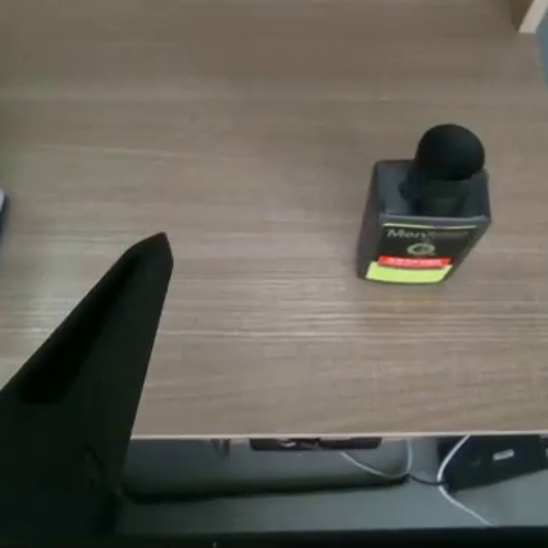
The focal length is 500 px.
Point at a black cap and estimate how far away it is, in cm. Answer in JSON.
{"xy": [449, 159], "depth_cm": 22.9}
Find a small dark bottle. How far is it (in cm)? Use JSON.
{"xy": [428, 212], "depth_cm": 24.8}
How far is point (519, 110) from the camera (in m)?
0.41
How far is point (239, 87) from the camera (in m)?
0.41
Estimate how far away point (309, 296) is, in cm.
34.8
